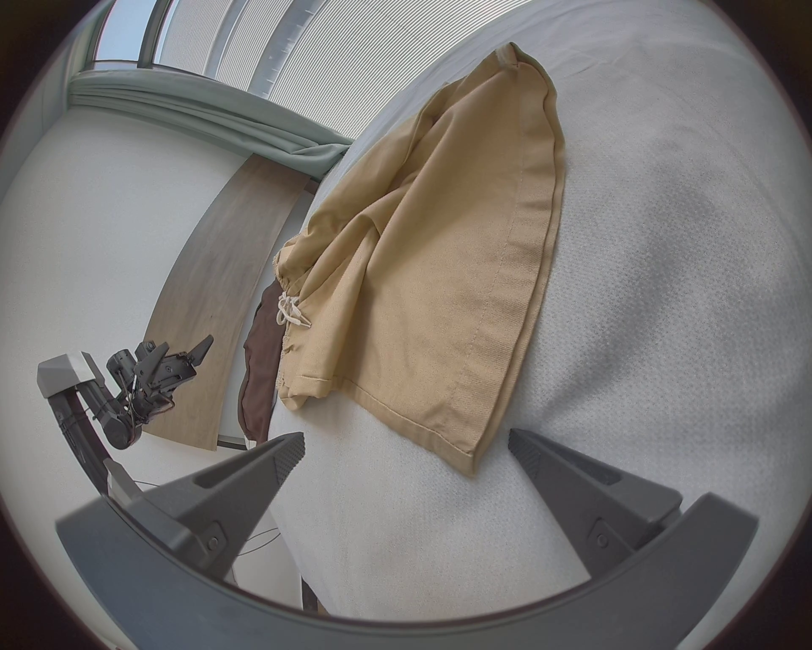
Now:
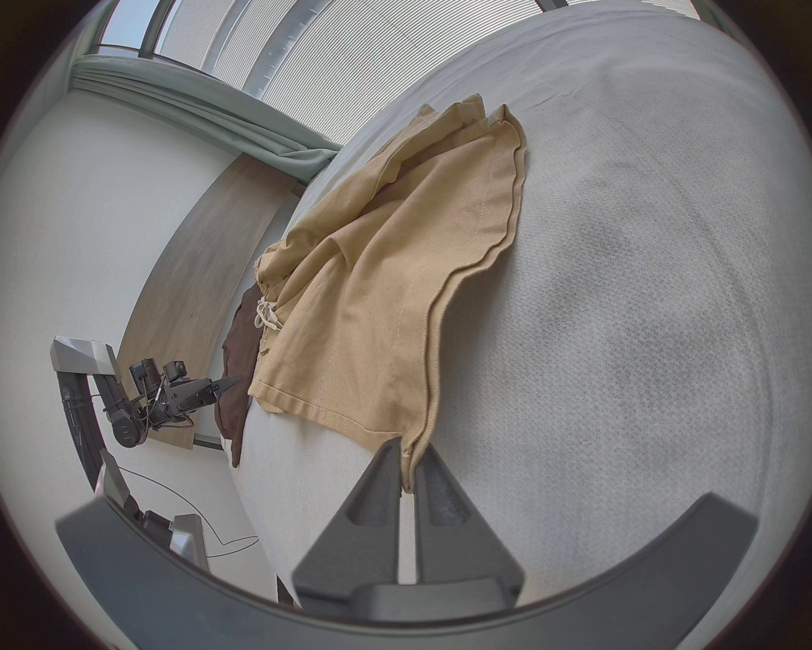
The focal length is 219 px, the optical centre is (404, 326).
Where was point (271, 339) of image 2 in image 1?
[295, 335]
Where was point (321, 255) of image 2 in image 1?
[349, 237]
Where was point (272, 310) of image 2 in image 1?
[294, 305]
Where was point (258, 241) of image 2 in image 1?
[275, 240]
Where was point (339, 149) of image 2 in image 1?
[352, 141]
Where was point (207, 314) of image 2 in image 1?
[227, 315]
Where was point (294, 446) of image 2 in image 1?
[328, 450]
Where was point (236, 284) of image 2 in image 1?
[255, 283]
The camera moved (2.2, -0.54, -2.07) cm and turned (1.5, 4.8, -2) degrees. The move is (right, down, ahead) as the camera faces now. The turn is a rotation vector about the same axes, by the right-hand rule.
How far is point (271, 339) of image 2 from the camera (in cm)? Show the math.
Match in image 1: (295, 335)
Lens distortion: too large to triangulate
Depth: about 33.3 cm
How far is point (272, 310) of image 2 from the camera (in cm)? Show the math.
Match in image 1: (294, 305)
Lens distortion: too large to triangulate
Depth: about 33.7 cm
